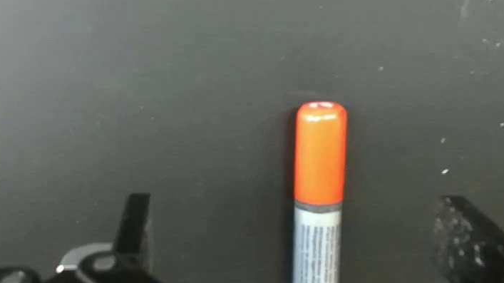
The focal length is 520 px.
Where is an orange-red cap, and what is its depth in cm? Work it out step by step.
Location: (320, 115)
Endpoints: (319, 205), (322, 102)
Apparent size = √((322 − 319)² + (205 − 102)²) = 103 px
Actual size ≈ 3.9 cm
Depth = focal length × actual size / apparent size = 520 × 3.9 / 103 = 19.7 cm
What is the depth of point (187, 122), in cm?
20.2
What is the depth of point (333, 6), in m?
0.19
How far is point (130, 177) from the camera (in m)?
0.21
